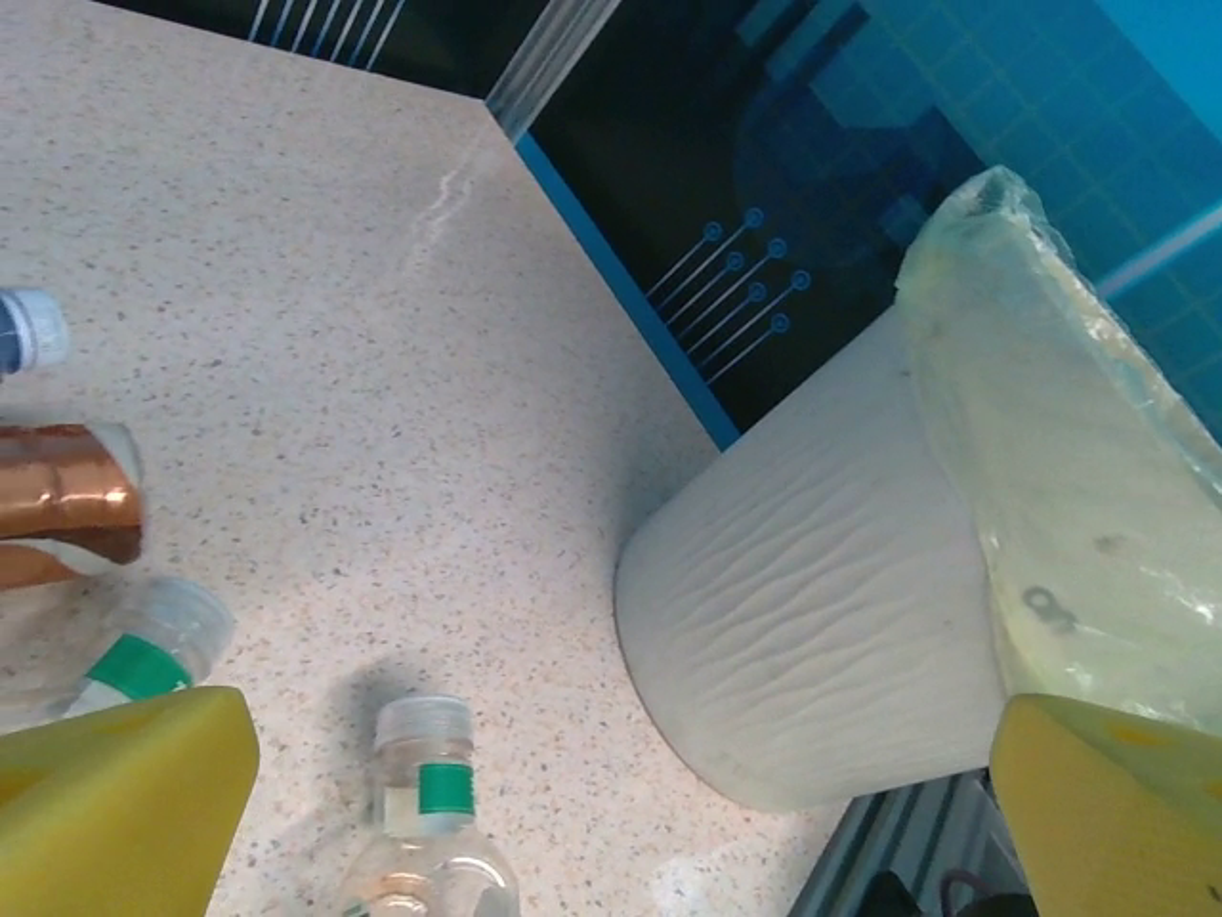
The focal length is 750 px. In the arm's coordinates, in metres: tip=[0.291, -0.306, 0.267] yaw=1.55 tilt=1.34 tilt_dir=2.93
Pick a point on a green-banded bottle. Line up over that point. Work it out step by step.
Green-banded bottle: at (430, 822)
Where the gripper would land: below the picture
Offset right in the picture: about 0.074 m
Offset up in the picture: about 0.061 m
Picture right, in the arm's axes = (cos(yaw), sin(yaw)) = (cos(1.55), sin(1.55)) = (0.021, 1.000)
Picture up, in the arm's axes = (-sin(yaw), cos(yaw)) = (-1.000, 0.021)
Move = offset right * picture right + offset up * picture up = 0.074 * (0.021, 1.000) + 0.061 * (-1.000, 0.021) = (-0.059, 0.075) m
Goal = tip + move = (0.291, -0.306) + (-0.059, 0.075) = (0.232, -0.231) m
Distance to move = sqrt((-0.059)^2 + 0.075^2) = 0.095 m
Already lined up (within 0.02 m)? 0.095 >= 0.02, so no
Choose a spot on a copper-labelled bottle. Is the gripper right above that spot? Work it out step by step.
Copper-labelled bottle: at (60, 495)
Where the gripper would land: below the picture
Offset right in the picture: about -0.090 m
Offset up in the picture: about 0.122 m
Picture right, in the arm's axes = (cos(yaw), sin(yaw)) = (cos(1.55), sin(1.55)) = (0.021, 1.000)
Picture up, in the arm's axes = (-sin(yaw), cos(yaw)) = (-1.000, 0.021)
Move = offset right * picture right + offset up * picture up = -0.090 * (0.021, 1.000) + 0.122 * (-1.000, 0.021) = (-0.124, -0.087) m
Goal = tip + move = (0.291, -0.306) + (-0.124, -0.087) = (0.167, -0.393) m
Distance to move = sqrt((-0.124)^2 + (-0.087)^2) = 0.151 m
Lined up (within 0.02 m)? 0.151 >= 0.02, so no
